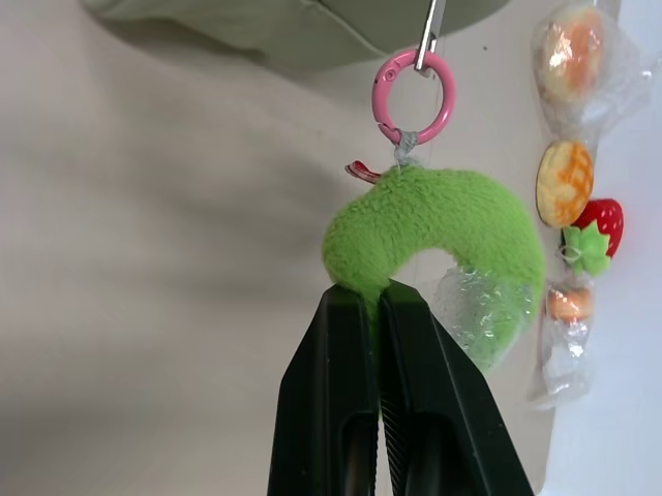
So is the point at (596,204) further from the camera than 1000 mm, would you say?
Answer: No.
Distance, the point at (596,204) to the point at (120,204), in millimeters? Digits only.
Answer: 529
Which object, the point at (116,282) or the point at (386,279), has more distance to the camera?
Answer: point at (116,282)
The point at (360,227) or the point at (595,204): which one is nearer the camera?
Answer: point at (360,227)
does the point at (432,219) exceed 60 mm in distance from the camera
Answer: Yes.
